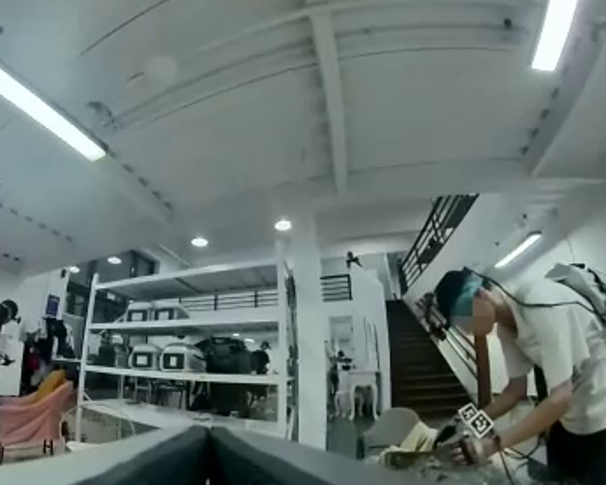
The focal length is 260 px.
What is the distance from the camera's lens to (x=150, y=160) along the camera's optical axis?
2185 mm

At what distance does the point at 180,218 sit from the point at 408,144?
2.500 m

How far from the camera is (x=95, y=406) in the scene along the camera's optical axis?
1558mm

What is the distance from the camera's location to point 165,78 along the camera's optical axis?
4.288ft

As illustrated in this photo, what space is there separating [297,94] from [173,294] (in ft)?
7.133

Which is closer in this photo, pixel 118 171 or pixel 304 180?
pixel 118 171

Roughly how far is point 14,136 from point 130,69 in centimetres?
130.1

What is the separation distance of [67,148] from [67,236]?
190.5 centimetres

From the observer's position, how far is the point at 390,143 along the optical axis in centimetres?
248.6

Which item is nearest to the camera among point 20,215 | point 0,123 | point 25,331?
point 0,123

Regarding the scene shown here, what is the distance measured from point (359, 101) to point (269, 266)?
1.438m

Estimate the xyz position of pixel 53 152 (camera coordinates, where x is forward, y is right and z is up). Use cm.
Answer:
(169.7, -213.5, 97.3)

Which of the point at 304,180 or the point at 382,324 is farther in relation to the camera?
the point at 382,324

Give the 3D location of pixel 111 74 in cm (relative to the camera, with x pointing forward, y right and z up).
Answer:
(139.0, -116.9, 123.1)

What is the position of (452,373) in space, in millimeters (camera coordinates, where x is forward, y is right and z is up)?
(4405, 2803, -2143)

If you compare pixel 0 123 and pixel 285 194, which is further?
pixel 285 194

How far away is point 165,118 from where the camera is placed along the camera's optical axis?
1854 millimetres

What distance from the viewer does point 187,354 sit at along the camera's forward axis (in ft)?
6.171

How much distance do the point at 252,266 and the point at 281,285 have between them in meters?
0.301

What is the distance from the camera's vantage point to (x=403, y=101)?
6.843ft

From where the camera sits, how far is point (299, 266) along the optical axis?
8.052ft

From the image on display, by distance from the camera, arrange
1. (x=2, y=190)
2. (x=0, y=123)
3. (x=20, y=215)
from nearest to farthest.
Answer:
(x=0, y=123)
(x=2, y=190)
(x=20, y=215)

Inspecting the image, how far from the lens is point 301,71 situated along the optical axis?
1780 millimetres
